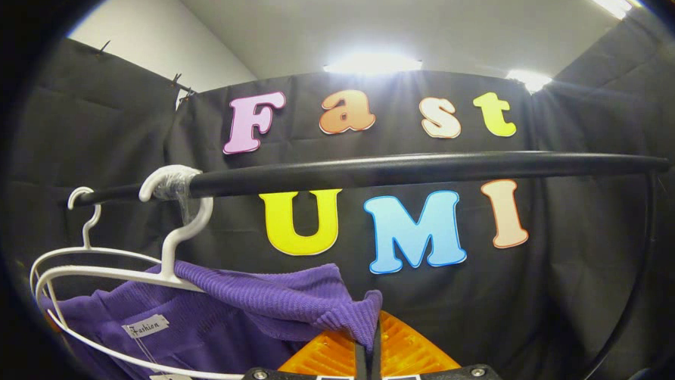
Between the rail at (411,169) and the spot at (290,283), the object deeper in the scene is the spot at (290,283).
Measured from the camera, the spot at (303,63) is 110.1 inches away.
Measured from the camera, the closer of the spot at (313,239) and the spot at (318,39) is the spot at (313,239).
